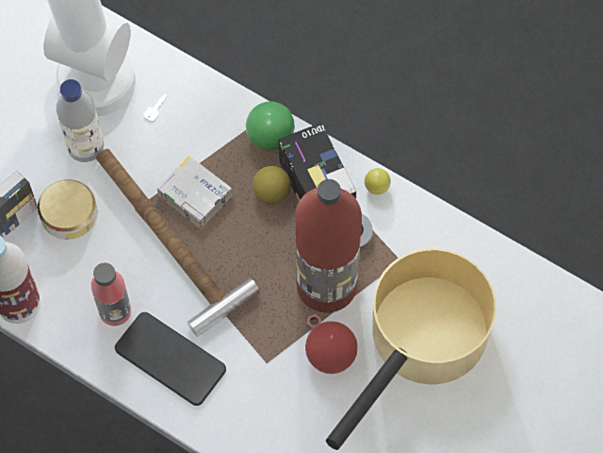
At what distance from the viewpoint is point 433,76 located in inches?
136.03

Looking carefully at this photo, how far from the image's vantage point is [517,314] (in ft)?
7.653

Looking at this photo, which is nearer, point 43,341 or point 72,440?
point 43,341

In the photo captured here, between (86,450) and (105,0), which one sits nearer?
(86,450)

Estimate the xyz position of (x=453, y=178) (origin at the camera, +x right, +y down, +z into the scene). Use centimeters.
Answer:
(31.4, -9.8, 335.3)

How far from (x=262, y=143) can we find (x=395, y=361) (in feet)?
1.339

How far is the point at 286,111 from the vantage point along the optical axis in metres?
2.403

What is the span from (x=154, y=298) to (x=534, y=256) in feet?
1.825

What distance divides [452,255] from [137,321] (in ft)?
1.505

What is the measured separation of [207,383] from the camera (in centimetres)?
228.2

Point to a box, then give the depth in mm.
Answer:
[194,192], 2384 mm

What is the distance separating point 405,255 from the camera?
226.9 centimetres

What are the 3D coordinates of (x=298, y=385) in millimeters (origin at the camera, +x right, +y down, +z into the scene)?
(-5, 223, 2289)

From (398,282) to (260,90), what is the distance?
3.901ft

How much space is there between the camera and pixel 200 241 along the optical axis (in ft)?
7.816

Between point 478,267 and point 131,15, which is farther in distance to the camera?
point 131,15

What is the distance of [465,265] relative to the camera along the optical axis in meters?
2.282

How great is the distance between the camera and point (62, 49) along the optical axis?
235.1 cm

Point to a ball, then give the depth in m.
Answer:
(271, 185), 2.360 m
